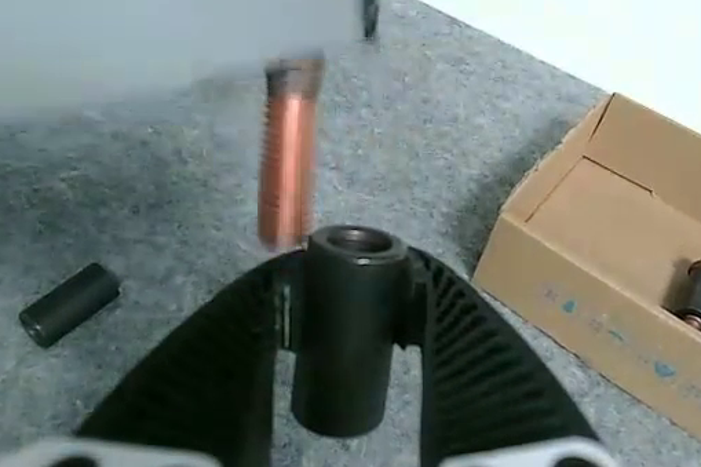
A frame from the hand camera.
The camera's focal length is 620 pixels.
In this image, would the black sleeve at <344, 347> be right or left of the loose sleeve at <69, 303>?
=> Right.
If the gripper picked up the black sleeve at <344, 347>, would it bring it closer to the camera or farther from the camera to place it at the loose sleeve at <69, 303>?
=> Farther.
Is the loose sleeve at <69, 303> narrow enough to fit between fingers that open to 3.1 cm? (Y/N)
=> Y.
